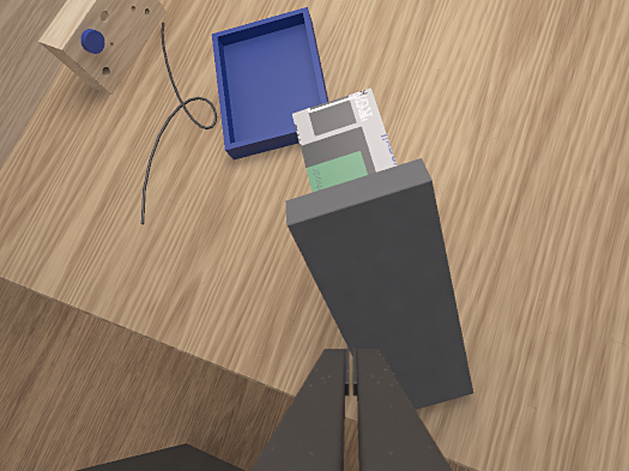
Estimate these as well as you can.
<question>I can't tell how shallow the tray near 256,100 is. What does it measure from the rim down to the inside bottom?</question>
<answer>15 millimeters.</answer>
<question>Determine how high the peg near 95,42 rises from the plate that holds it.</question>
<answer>6 millimeters.</answer>
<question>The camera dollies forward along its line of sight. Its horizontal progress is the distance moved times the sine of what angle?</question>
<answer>23°.</answer>
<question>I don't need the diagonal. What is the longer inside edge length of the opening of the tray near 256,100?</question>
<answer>133 millimeters.</answer>
